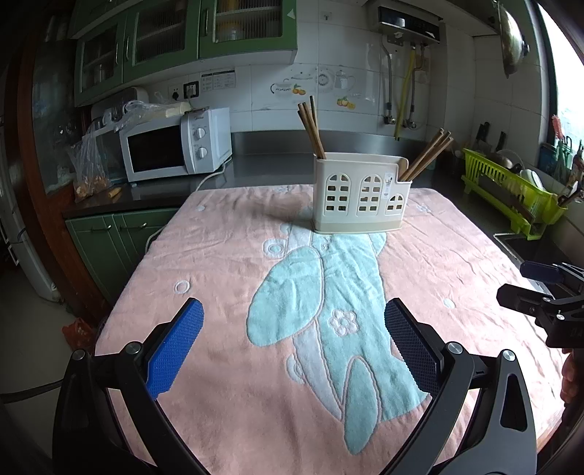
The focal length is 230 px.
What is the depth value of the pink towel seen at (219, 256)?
14.6 in.
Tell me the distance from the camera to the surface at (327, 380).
7.9 in.
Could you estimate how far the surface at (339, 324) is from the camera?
10.4 in.
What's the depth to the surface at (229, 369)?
8.1 in.
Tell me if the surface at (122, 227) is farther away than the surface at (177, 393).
Yep.
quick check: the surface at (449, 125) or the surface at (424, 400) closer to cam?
The surface at (424, 400).
